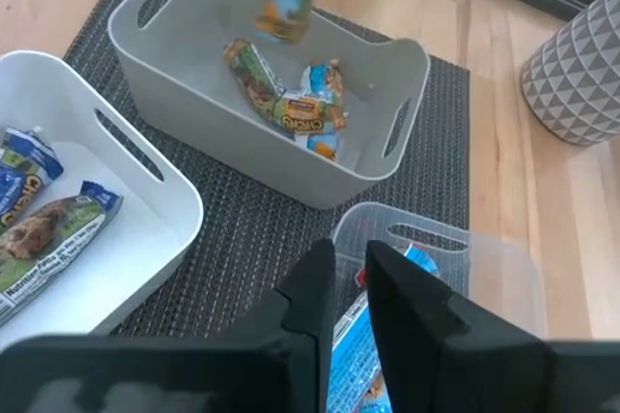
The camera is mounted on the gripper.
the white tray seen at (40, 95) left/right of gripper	left
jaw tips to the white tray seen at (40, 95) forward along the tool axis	13.3cm
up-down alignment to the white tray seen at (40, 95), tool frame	up: 3.2cm
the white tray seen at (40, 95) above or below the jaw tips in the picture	above
